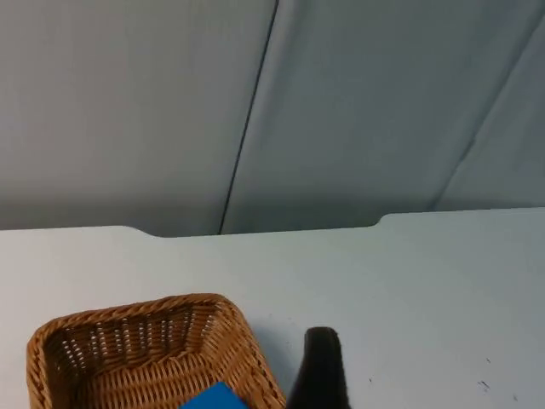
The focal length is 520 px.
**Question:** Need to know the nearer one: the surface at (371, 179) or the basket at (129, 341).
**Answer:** The basket at (129, 341).

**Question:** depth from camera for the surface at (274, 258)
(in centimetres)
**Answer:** 72.5 centimetres.

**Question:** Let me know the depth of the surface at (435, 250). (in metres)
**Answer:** 0.839 metres.

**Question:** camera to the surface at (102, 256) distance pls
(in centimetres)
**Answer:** 65.2 centimetres.

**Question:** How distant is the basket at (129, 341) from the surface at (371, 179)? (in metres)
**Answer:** 0.500 metres.

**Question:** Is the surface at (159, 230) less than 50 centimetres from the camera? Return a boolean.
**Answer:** False

